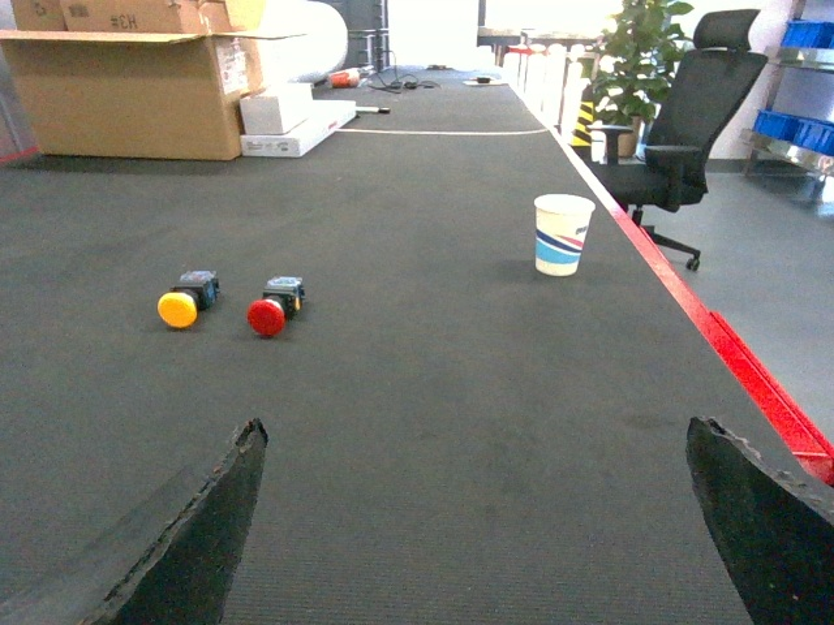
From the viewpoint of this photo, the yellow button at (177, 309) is 543 mm away.
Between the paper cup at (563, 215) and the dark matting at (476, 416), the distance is 318 mm.
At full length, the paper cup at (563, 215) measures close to 104 mm.
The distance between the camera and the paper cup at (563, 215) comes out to 644 mm.
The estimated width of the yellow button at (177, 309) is 39 mm.
